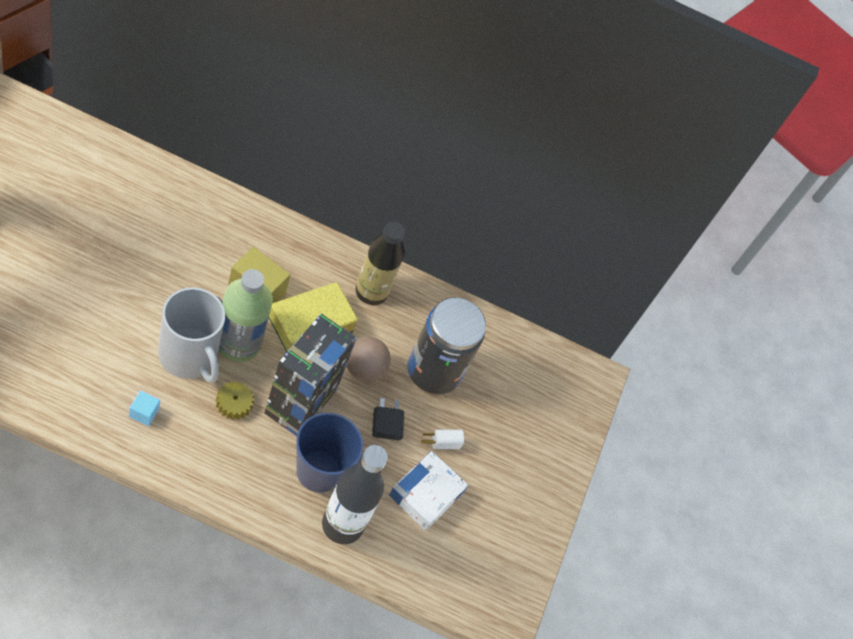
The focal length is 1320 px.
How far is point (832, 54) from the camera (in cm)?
315.7
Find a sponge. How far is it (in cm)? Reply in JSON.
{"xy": [306, 309], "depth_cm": 194.1}
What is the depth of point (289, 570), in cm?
268.8
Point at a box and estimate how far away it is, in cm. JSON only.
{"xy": [428, 490], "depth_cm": 185.0}
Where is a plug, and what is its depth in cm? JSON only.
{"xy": [445, 439], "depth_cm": 189.6}
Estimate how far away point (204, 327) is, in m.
1.909
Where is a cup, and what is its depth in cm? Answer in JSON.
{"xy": [326, 450], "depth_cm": 186.6}
